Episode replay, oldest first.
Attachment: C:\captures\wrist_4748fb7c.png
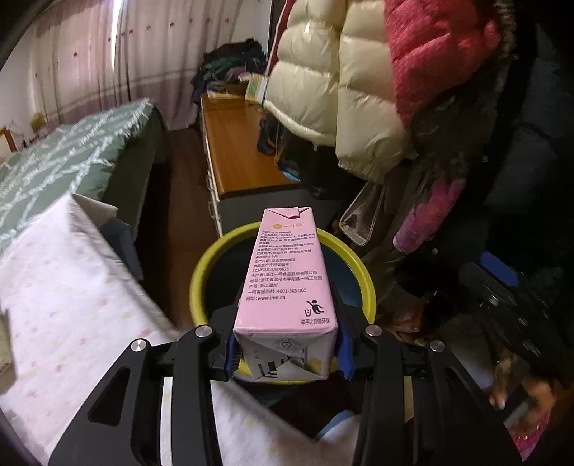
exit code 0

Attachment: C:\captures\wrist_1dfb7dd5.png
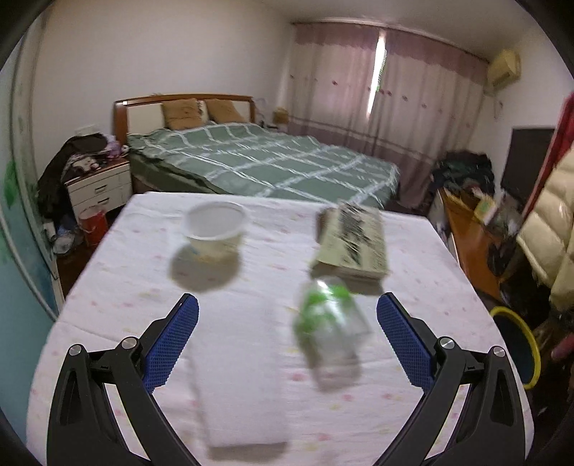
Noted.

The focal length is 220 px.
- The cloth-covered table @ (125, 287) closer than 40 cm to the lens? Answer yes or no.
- yes
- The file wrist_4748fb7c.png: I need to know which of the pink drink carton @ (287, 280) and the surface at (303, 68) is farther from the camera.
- the surface at (303, 68)
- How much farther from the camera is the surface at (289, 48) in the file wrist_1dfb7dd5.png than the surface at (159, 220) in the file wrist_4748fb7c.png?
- 129.1 cm
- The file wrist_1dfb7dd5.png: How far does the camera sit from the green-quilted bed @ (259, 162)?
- roughly 136.5 cm
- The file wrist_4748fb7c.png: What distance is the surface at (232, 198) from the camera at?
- roughly 60.6 cm
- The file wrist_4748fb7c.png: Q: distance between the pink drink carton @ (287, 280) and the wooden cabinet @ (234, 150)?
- roughly 78.6 cm
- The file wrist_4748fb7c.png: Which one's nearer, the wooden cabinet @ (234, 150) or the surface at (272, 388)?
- the surface at (272, 388)
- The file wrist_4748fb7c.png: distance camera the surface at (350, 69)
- roughly 22.4 cm
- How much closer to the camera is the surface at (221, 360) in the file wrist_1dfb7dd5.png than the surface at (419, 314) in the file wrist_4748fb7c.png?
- 39.1 cm
